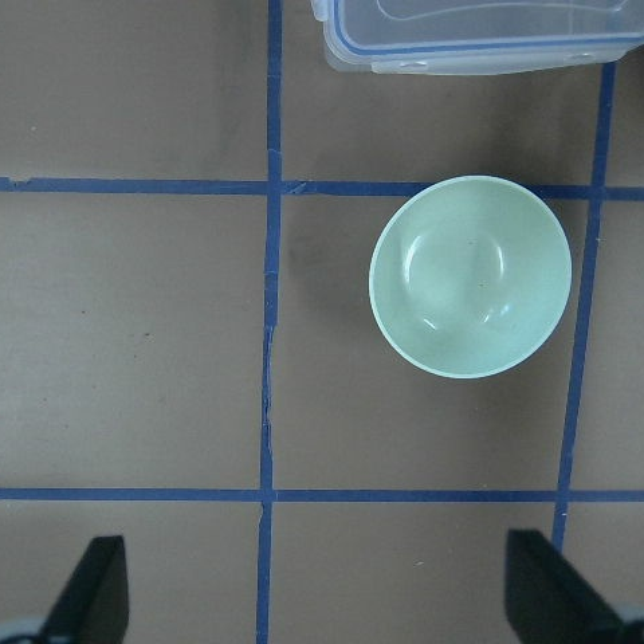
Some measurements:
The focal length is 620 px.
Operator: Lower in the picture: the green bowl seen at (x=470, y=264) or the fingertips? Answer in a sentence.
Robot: In the picture, the fingertips appear lower than the green bowl seen at (x=470, y=264).
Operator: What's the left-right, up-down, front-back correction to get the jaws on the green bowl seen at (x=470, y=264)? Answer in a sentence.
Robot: Seen from the gripper's frame, the fingertips reach the green bowl by moving 13.8 centimetres right, 6.6 centimetres up and 31.2 centimetres forward.
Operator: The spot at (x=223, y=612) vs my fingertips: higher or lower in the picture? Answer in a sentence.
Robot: The spot at (x=223, y=612) is lower in the picture.
